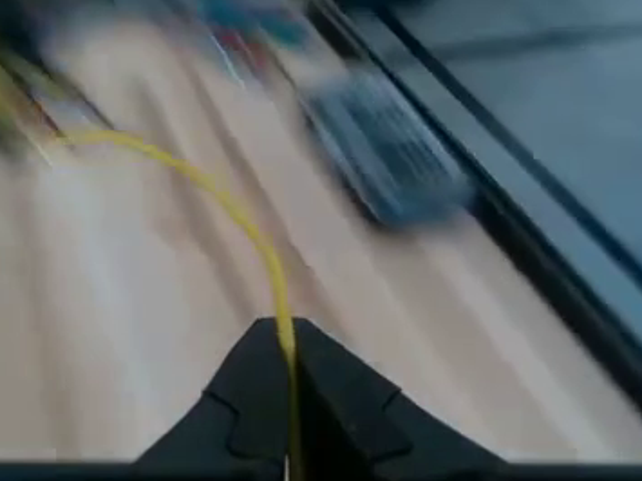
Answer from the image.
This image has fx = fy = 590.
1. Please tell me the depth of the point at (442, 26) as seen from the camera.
231.4cm
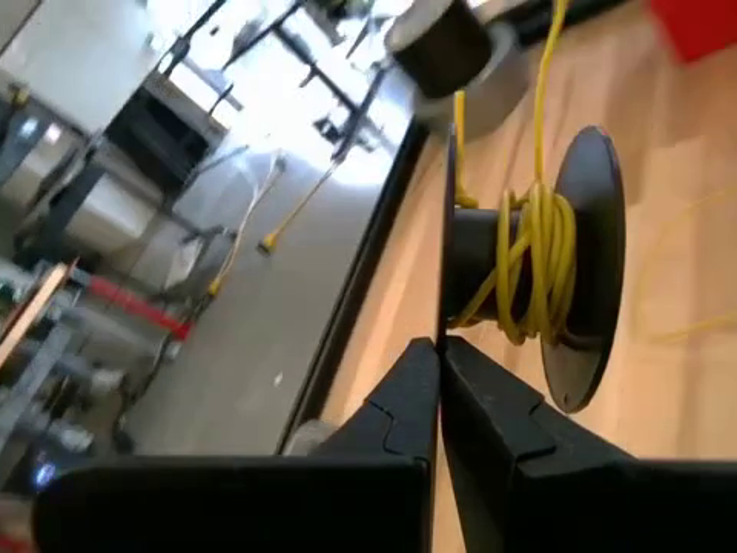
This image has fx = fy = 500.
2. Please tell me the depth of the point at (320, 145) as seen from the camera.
341.6cm
